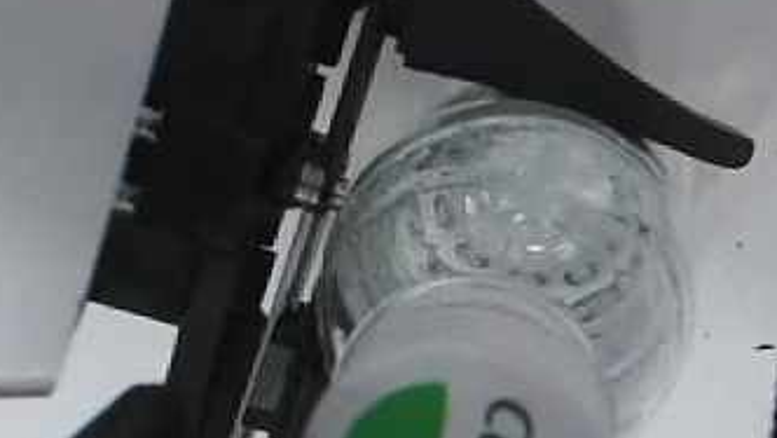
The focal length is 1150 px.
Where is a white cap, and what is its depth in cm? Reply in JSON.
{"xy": [459, 434], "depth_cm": 10.8}
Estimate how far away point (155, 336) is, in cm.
30.7
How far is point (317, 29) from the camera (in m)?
0.19
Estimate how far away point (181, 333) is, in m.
0.20
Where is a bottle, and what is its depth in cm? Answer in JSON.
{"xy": [502, 293], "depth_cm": 12.1}
